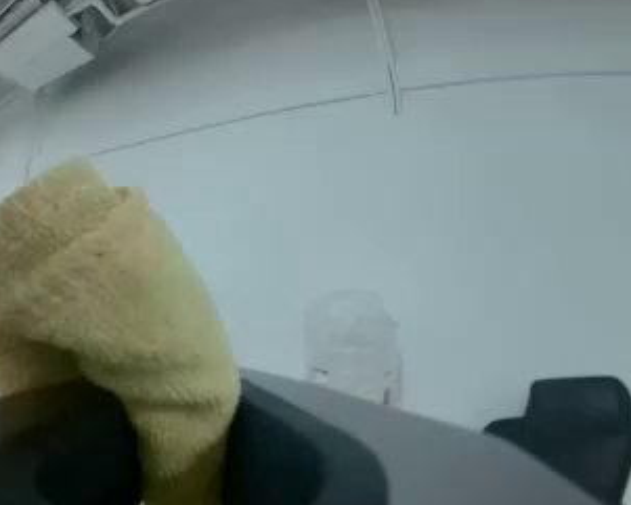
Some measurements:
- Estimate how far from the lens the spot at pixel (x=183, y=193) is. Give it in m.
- approx. 1.32 metres
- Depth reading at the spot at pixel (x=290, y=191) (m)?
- approx. 1.22 metres
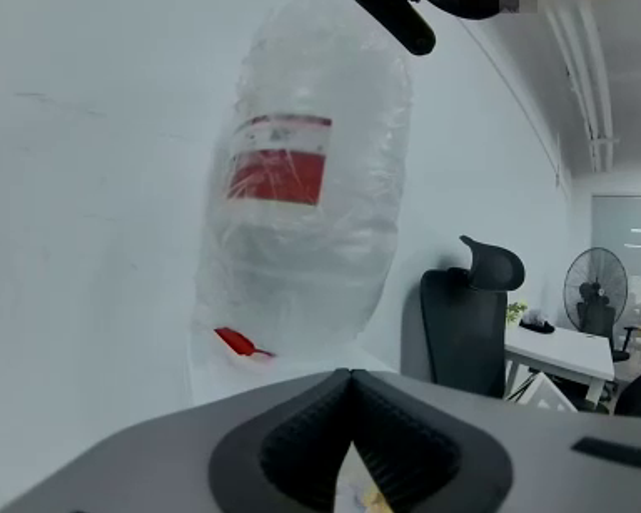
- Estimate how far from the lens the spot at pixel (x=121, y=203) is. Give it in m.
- approx. 0.34 metres
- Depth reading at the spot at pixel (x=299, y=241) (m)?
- approx. 0.25 metres
